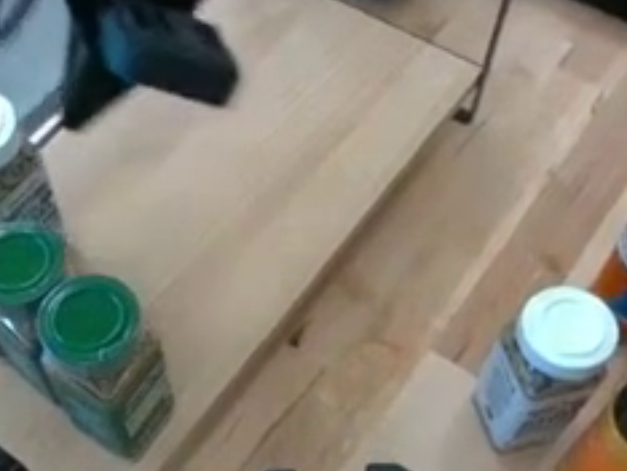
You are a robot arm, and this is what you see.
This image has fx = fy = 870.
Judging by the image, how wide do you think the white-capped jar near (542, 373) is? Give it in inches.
1.9 inches.

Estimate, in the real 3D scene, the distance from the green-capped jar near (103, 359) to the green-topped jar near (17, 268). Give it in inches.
2.4 inches.

